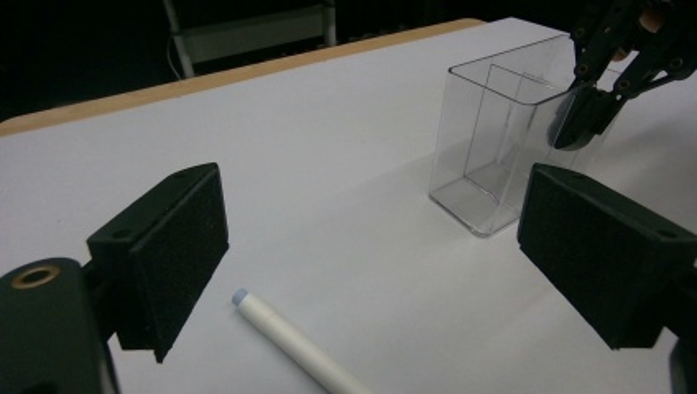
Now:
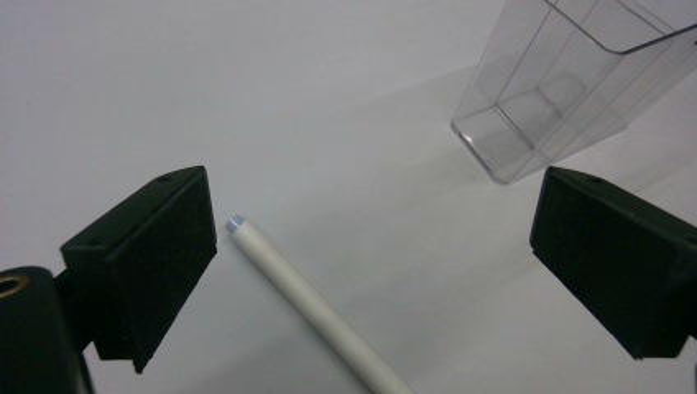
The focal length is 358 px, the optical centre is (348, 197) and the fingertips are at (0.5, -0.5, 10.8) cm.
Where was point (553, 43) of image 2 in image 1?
[496, 121]
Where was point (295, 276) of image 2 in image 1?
[297, 335]
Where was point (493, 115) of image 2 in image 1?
[465, 184]
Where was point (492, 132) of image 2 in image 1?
[465, 197]
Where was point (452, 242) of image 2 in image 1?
[444, 291]
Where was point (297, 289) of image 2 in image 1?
[300, 347]
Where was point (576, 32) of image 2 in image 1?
[512, 105]
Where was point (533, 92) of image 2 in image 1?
[493, 164]
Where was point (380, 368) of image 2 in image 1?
out of view
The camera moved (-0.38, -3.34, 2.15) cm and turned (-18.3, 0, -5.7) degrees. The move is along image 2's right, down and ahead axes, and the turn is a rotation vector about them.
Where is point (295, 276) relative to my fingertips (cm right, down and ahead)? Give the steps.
Match in image 1: (297, 335)
Lens distortion: small
With the camera's turn undone = (297, 335) rotated by (18.3, 0, 5.7) degrees = (293, 209)
Shift in y = 209 - 276 = -67 px
Pixels from centre = 209 - 197 = 12 px
Depth = (focal length * move down - pixels from centre * move ahead) / shift = (358 * (-3.34) - 12 * 2.15) / (-67) = (-1195.72 - 25.8) / (-67) = -1221.52 / (-67) = 18.2 cm
Right of the camera = (x - centre x) * depth / focal length = (295 - 348) * 18.2 / 358 = -2.7 cm
Down from the camera = (y - centre y) * depth / focal length = (276 - 197) * 18.2 / 358 = 4.0 cm
From the fingertips = (right, down, depth) - fingertips = (-2.7, 4.0, 18.2) - (0.5, -0.5, 10.8) = (-3.2, 4.5, 7.4) cm
Is that point where the fingertips would close? no
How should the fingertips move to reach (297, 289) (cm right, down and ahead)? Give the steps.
Match in image 1: (300, 347)
Lens distortion: small
With the camera's turn undone = (300, 347) rotated by (18.3, 0, 5.7) degrees = (295, 220)
Shift in y = 220 - 289 = -69 px
Pixels from centre = 220 - 197 = 23 px
Depth = (focal length * move down - pixels from centre * move ahead) / shift = (358 * (-3.34) - 23 * 2.15) / (-69) = (-1195.72 - 49.45) / (-69) = -1245.17 / (-69) = 18.0 cm
Right of the camera = (x - centre x) * depth / focal length = (297 - 348) * 18.0 / 358 = -2.6 cm
Down from the camera = (y - centre y) * depth / focal length = (289 - 197) * 18.0 / 358 = 4.6 cm
From the fingertips = (right, down, depth) - fingertips = (-2.6, 4.6, 18.0) - (0.5, -0.5, 10.8) = (-3.1, 5.1, 7.2) cm
Is that point where the fingertips would close? no
